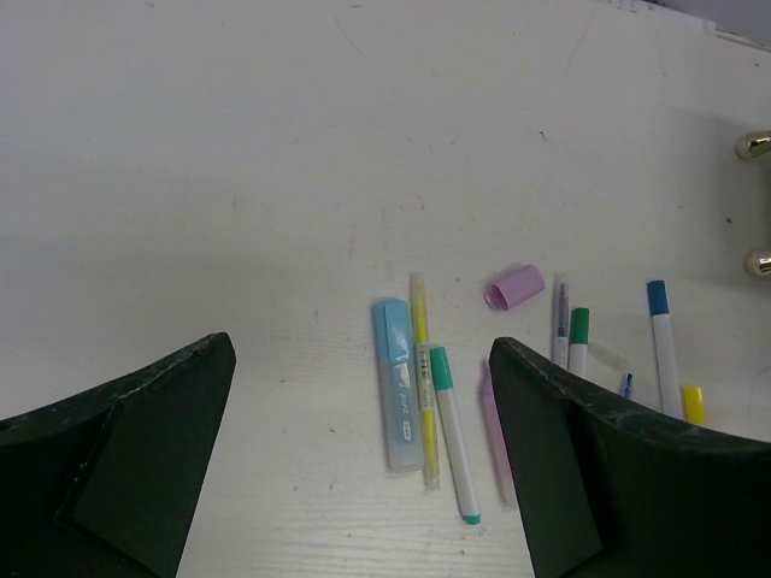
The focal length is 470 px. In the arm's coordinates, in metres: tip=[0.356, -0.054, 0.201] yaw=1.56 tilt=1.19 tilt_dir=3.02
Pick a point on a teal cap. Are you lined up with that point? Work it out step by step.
Teal cap: at (580, 319)
Going straight down, the gripper lands at: (298, 394)
Offset right in the picture ≈ 0.220 m
Offset up in the picture ≈ 0.062 m
Picture right, in the arm's axes = (cos(yaw), sin(yaw)) = (cos(1.56), sin(1.56)) = (0.011, 1.000)
Picture up, in the arm's axes = (-sin(yaw), cos(yaw)) = (-1.000, 0.011)
Move = offset right × picture right + offset up × picture up = 0.220 × (0.011, 1.000) + 0.062 × (-1.000, 0.011) = (-0.060, 0.221) m
Goal = tip + move = (0.356, -0.054) + (-0.060, 0.221) = (0.296, 0.167) m
Length of the move = √((-0.060)² + 0.221²) = 0.229 m
Lined up (within 0.02 m)? 0.229 ≥ 0.02, so no
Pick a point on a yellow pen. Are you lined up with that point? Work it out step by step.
Yellow pen: at (427, 397)
Going straight down, the gripper lands at: (298, 394)
Offset right in the picture ≈ 0.089 m
Offset up in the picture ≈ -0.001 m
Picture right, in the arm's axes = (cos(yaw), sin(yaw)) = (cos(1.56), sin(1.56)) = (0.011, 1.000)
Picture up, in the arm's axes = (-sin(yaw), cos(yaw)) = (-1.000, 0.011)
Move = offset right × picture right + offset up × picture up = 0.089 × (0.011, 1.000) + (-0.001) × (-1.000, 0.011) = (0.002, 0.089) m
Goal = tip + move = (0.356, -0.054) + (0.002, 0.089) = (0.358, 0.035) m
Length of the move = √(0.002² + 0.089²) = 0.089 m
Lined up (within 0.02 m)? 0.089 ≥ 0.02, so no
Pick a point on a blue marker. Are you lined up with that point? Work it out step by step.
Blue marker: at (389, 312)
Going straight down, the gripper lands at: (298, 394)
Offset right in the picture ≈ 0.059 m
Offset up in the picture ≈ 0.057 m
Picture right, in the arm's axes = (cos(yaw), sin(yaw)) = (cos(1.56), sin(1.56)) = (0.011, 1.000)
Picture up, in the arm's axes = (-sin(yaw), cos(yaw)) = (-1.000, 0.011)
Move = offset right × picture right + offset up × picture up = 0.059 × (0.011, 1.000) + 0.057 × (-1.000, 0.011) = (-0.056, 0.060) m
Goal = tip + move = (0.356, -0.054) + (-0.056, 0.060) = (0.300, 0.006) m
Length of the move = √((-0.056)² + 0.060²) = 0.082 m
Lined up (within 0.02 m)? 0.082 ≥ 0.02, so no
